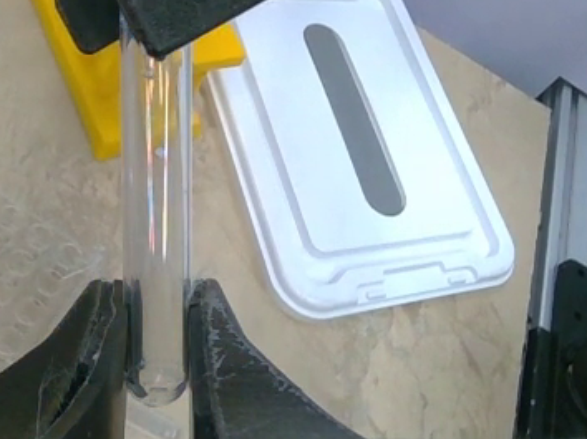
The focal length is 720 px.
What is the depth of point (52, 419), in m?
0.08
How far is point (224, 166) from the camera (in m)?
0.50
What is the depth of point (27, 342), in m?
0.39
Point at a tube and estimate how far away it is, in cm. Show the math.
Position in the image: (155, 80)
Opposite edges: (123, 213), (189, 213)
Span in pixels = 189 - 123 = 66 px
Real span ≈ 1.2 cm
Depth = focal length * real span / span in pixels = 720 * 1.2 / 66 = 13.1 cm
